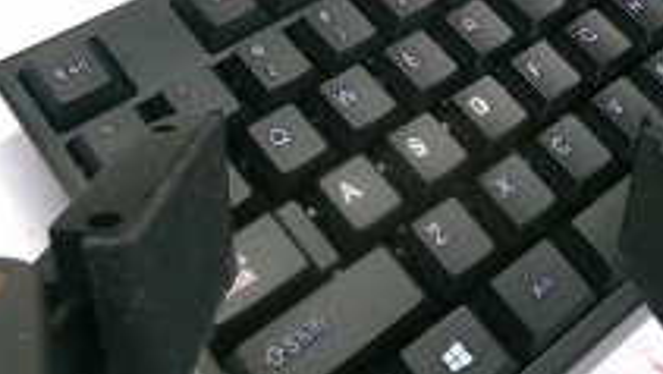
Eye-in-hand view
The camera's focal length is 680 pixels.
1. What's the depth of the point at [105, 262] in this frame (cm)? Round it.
8 cm
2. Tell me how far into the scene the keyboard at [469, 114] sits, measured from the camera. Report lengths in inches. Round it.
6 in
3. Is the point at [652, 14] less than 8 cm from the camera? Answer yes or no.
no
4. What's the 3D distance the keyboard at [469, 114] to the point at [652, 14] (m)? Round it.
0.06 m
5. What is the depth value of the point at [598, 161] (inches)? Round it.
6 in
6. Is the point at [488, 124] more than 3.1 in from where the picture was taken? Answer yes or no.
yes
